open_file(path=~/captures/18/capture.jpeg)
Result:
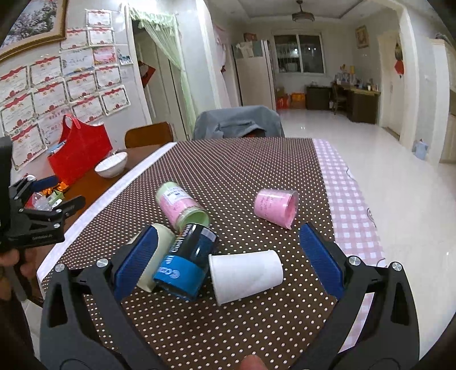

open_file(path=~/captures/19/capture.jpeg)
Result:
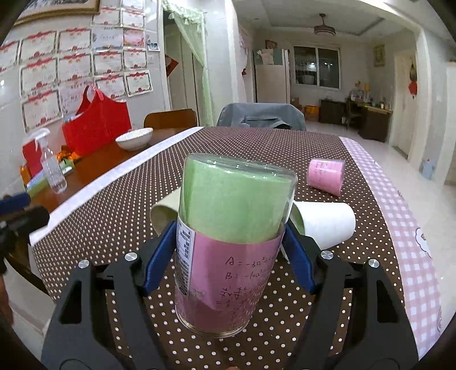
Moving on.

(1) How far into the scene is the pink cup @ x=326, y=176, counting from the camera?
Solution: Approx. 0.271 meters.
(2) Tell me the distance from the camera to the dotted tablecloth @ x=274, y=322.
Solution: Approx. 0.119 meters.
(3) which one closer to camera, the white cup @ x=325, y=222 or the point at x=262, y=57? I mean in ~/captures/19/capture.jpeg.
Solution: The white cup @ x=325, y=222.
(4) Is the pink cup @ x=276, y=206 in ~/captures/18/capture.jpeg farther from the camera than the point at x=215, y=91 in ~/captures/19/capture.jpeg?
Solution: No.
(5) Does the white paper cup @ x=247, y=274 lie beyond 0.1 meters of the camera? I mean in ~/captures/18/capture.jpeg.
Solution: Yes.
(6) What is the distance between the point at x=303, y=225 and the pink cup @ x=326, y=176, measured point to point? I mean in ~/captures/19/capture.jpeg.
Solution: Approx. 0.155 meters.
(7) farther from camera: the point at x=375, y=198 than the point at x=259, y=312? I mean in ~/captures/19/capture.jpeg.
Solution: Yes.
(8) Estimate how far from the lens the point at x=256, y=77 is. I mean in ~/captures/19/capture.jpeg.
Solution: Approx. 3.350 meters.
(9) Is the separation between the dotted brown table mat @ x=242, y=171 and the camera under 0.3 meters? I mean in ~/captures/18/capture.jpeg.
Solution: No.
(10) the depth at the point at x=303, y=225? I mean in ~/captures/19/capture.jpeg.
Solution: Approx. 0.158 meters.
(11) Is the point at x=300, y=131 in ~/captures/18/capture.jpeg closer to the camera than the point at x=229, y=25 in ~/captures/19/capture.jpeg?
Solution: No.
